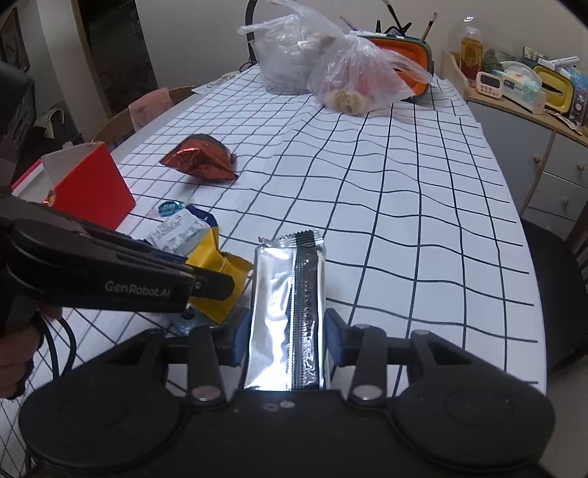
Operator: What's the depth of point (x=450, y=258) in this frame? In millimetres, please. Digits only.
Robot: 223
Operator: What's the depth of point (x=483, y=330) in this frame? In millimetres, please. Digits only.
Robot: 175
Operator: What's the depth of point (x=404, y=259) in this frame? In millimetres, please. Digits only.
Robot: 234
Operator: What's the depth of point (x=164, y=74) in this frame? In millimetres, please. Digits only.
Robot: 1015
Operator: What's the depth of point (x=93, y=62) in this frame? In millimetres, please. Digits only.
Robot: 1321
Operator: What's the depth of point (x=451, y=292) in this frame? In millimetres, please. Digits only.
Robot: 202
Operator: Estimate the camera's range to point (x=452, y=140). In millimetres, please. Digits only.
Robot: 374
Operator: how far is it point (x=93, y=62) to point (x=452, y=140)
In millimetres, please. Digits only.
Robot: 2407
